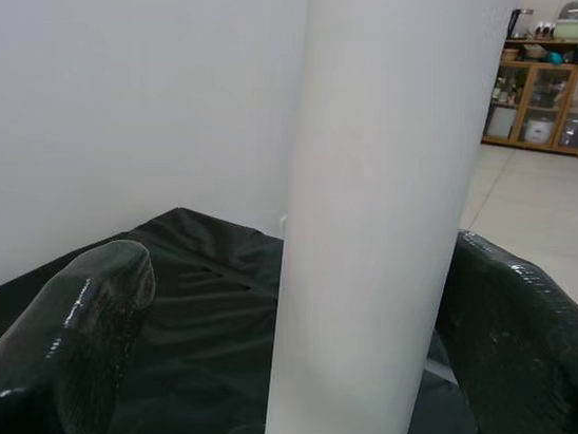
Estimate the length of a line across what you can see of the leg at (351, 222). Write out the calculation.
Actual size ~ 3.1 cm
Endpoints: (287, 216), (457, 233)
Size in pixels = sqrt((457 - 287)**2 + (233 - 216)**2) = 171 px
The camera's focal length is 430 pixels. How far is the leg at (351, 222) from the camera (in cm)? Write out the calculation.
Distance = focal length * actual size / size in pixels = 430 * 3.1 / 171 = 7.8 cm
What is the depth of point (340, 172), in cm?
7.2
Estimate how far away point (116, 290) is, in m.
0.07
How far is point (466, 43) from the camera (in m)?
0.06
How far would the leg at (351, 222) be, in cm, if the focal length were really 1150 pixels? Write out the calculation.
Distance = focal length * actual size / size in pixels = 1150 * 3.1 / 171 = 20.8 cm
